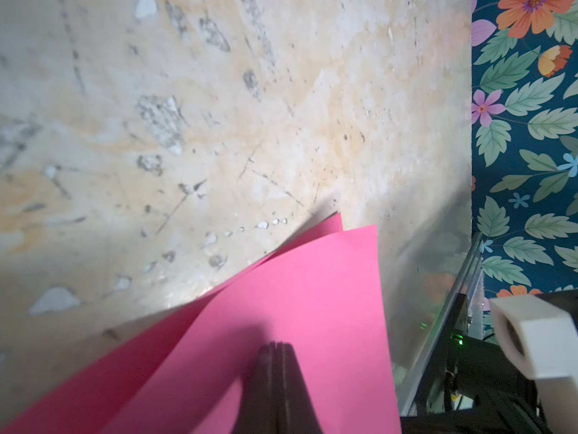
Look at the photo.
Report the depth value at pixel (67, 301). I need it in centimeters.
5.5

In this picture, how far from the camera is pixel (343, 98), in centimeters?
13.6

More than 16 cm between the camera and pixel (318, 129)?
no

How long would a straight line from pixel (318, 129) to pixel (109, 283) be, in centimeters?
10.3

